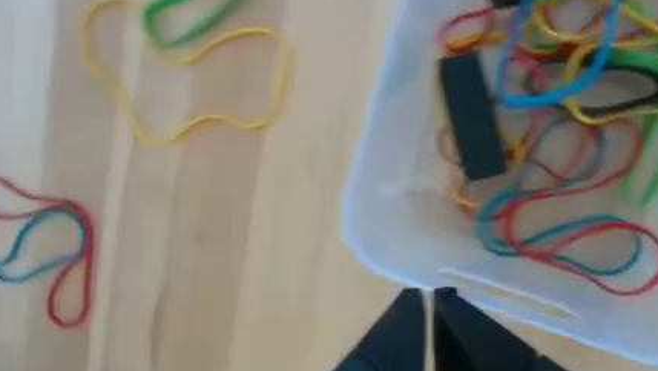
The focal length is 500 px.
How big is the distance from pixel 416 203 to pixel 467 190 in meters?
0.026

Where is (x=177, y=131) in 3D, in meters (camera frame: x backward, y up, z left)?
(-0.291, 0.030, 0.085)

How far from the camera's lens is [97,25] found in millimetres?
304

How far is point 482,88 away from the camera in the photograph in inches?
8.83

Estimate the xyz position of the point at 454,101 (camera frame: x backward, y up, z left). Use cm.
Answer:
(-22.7, 3.8, -5.8)

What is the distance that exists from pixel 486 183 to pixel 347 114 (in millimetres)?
80

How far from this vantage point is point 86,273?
1.025 feet

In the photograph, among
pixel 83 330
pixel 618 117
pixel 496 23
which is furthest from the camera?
pixel 83 330

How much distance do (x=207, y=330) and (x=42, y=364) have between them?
0.123 m

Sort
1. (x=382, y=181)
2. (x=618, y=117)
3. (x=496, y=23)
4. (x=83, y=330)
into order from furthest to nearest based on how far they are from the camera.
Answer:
(x=83, y=330) → (x=382, y=181) → (x=496, y=23) → (x=618, y=117)

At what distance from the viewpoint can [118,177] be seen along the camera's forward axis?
30.4 cm

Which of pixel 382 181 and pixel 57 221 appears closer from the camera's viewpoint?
pixel 382 181

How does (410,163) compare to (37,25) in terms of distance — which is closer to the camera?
(410,163)

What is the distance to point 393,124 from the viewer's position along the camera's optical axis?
0.257m

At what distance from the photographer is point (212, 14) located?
0.283 m

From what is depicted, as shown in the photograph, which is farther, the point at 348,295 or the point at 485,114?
the point at 348,295

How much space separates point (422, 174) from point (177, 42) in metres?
0.156

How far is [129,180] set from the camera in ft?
0.990

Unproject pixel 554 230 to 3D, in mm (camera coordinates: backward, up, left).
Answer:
(-234, -22, -110)

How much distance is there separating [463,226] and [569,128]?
6.9 centimetres

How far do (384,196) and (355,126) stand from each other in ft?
0.131

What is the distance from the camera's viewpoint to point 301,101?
27.1 cm

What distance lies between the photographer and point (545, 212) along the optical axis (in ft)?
0.770
